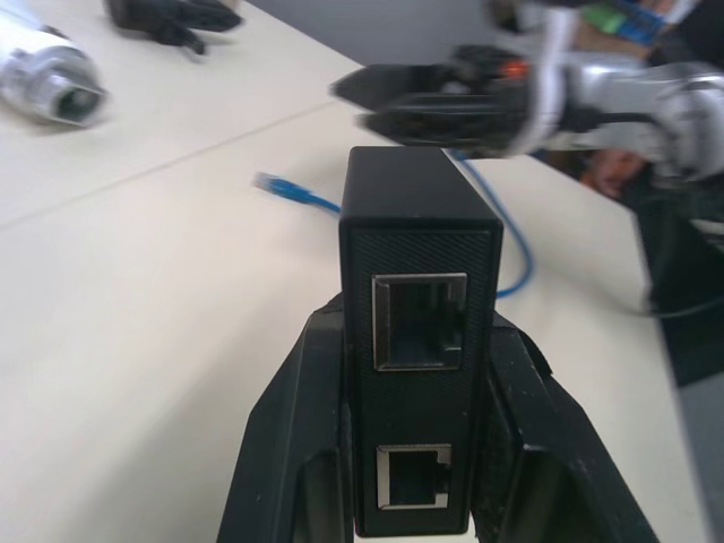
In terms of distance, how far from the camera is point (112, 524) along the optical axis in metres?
0.15

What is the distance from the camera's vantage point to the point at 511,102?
25.9 centimetres

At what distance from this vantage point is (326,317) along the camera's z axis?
0.08 metres

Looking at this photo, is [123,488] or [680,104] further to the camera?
[680,104]

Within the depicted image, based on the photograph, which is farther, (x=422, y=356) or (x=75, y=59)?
(x=75, y=59)

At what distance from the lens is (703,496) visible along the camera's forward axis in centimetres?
27.0

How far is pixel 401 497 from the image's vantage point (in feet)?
0.23

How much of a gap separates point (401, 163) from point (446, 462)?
53 mm

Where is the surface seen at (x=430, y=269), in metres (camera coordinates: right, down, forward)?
(0.009, 0.000, 0.061)

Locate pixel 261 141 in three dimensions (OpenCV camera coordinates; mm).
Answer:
(-85, -112, 379)

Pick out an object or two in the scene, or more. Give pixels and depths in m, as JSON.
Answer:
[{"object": "box", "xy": [419, 226], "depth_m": 0.059}]

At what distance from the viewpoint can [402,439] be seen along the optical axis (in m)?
0.07

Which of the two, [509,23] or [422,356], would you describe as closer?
[422,356]

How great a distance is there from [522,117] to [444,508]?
242mm

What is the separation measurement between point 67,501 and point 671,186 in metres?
0.37

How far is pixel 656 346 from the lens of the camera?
37.1 centimetres

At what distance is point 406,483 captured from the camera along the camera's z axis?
7.1 cm

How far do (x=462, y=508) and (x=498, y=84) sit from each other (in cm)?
25.0
